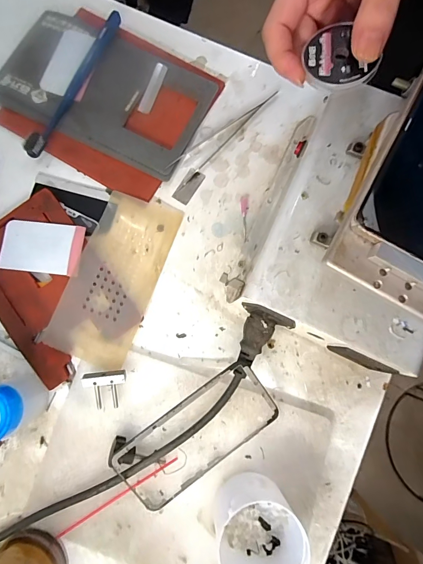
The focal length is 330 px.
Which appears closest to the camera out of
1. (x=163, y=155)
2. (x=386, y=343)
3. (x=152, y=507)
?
(x=386, y=343)

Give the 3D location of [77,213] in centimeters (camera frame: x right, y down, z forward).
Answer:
(-14.0, -7.2, 32.8)

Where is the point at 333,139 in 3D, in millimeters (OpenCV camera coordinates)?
(99, -118, 273)

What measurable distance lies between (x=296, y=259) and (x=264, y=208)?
10.8cm

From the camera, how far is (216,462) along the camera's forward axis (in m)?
0.306

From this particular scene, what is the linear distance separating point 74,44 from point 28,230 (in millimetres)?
217

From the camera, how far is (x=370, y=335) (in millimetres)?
254

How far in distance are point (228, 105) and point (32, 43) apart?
230 millimetres

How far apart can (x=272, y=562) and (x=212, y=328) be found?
190mm

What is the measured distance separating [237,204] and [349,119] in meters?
0.124

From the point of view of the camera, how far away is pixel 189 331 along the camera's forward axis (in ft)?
1.076

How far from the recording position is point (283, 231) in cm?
26.2

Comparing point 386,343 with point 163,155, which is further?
point 163,155

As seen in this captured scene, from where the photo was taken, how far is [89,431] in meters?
0.301

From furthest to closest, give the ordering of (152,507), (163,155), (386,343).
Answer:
1. (163,155)
2. (152,507)
3. (386,343)

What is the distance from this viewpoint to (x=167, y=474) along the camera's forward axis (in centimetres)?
30.2

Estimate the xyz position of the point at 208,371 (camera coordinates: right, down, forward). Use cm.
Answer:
(-0.4, 8.2, 32.0)

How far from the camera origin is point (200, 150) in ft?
1.148

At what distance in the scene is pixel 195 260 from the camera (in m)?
0.336

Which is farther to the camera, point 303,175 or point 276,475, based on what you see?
point 276,475

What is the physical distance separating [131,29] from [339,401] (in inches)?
17.94

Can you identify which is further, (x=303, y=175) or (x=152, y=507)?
(x=152, y=507)

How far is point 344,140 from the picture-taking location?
0.896 feet
